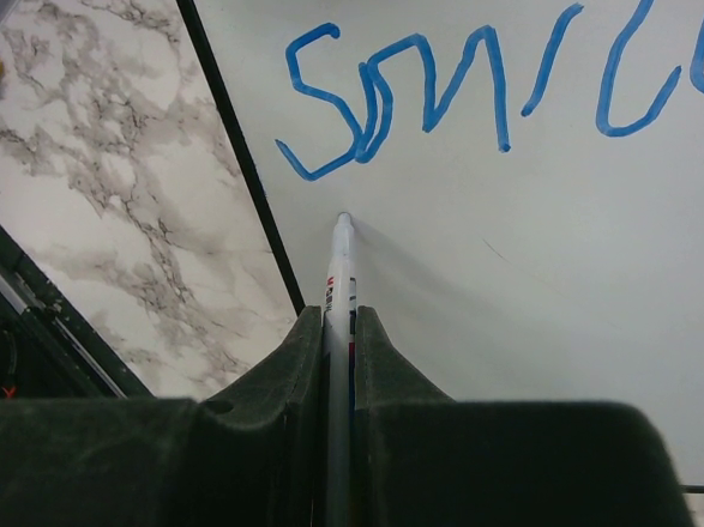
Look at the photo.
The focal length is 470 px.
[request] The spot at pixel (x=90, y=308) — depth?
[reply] 387 millimeters, roughly.
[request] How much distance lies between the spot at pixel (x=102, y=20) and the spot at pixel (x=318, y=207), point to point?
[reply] Roughly 368 millimeters in a straight line.
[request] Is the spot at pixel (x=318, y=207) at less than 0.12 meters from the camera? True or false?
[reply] False.
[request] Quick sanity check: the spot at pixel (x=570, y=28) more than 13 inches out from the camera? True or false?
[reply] False.
